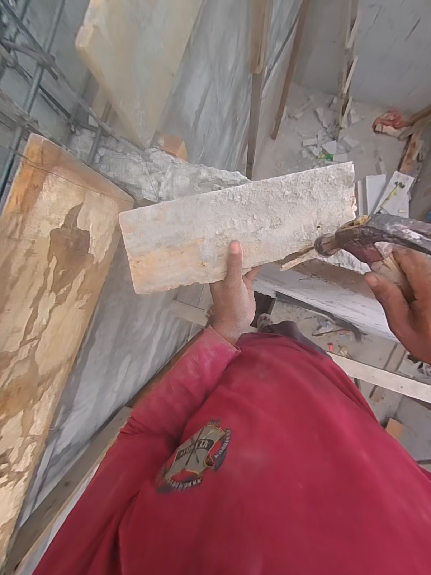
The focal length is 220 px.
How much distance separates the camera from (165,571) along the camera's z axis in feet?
0.455

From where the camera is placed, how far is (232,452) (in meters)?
0.200

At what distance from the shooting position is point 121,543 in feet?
0.524

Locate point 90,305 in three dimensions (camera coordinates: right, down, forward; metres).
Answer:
(-0.221, 0.032, 0.391)

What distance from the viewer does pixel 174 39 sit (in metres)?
0.365

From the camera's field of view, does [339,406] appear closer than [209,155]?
Yes

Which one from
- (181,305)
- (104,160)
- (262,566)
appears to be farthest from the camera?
(181,305)

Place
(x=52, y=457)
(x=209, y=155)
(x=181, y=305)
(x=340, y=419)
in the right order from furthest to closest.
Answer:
(x=181, y=305) > (x=209, y=155) > (x=52, y=457) > (x=340, y=419)

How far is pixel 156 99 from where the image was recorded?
0.375 meters

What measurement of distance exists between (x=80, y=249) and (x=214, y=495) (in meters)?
0.334

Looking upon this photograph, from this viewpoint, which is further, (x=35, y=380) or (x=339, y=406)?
(x=35, y=380)

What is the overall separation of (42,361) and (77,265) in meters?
0.155

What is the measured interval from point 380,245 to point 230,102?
1.330 meters

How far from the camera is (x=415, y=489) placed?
0.176 m

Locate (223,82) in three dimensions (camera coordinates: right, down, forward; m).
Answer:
(0.037, -0.913, 0.985)

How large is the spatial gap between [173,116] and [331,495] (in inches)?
34.80

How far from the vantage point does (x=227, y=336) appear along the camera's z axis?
1.146 feet

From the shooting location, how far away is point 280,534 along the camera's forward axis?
141 millimetres

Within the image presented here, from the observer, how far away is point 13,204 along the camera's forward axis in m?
0.234

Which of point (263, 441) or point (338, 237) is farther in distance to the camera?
point (338, 237)

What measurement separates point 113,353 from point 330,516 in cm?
87.5

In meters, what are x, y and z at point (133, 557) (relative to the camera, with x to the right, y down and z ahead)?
(-0.055, 0.181, 0.149)

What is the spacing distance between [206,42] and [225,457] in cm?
110.2
